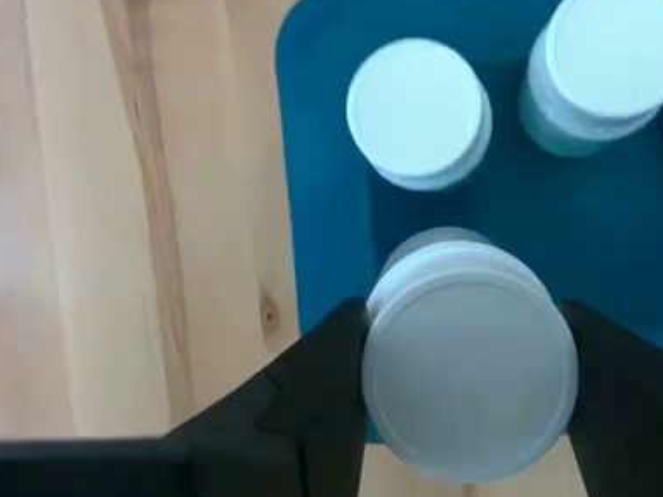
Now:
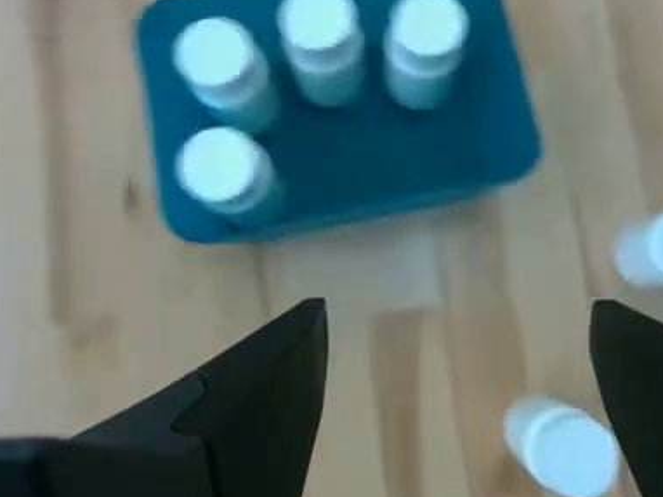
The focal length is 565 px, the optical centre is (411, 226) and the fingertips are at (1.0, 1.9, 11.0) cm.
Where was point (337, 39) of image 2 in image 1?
[653, 105]
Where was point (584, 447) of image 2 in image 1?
out of view
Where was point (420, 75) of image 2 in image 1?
out of view
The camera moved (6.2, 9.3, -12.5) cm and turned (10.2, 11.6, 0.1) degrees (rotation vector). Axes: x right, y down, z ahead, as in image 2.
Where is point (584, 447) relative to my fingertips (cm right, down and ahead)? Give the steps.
Same point in image 1: out of view, so can't triangulate
Estimated depth ≈ 27.9 cm
Right of the camera = (x - centre x) · depth / focal length = (584 - 411) · 27.9 / 565 = 8.5 cm
Down from the camera = (y - centre y) · depth / focal length = (447 - 226) · 27.9 / 565 = 10.9 cm
Offset = (right, down, depth) - fingertips = (8.5, 10.9, 27.9) - (1.0, 1.9, 11.0) = (7.5, 9.0, 16.9) cm
Between the fingers? no
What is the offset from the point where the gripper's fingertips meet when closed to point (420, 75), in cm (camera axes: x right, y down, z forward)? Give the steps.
Same point in image 1: out of view, so can't triangulate
Estimated depth ≈ 29.9 cm
Right of the camera = (x - centre x) · depth / focal length = (420 - 411) · 29.9 / 565 = 0.5 cm
Down from the camera = (y - centre y) · depth / focal length = (75 - 226) · 29.9 / 565 = -8.0 cm
Offset = (right, down, depth) - fingertips = (0.5, -8.0, 29.9) - (1.0, 1.9, 11.0) = (-0.5, -9.9, 18.9) cm
Between the fingers? no
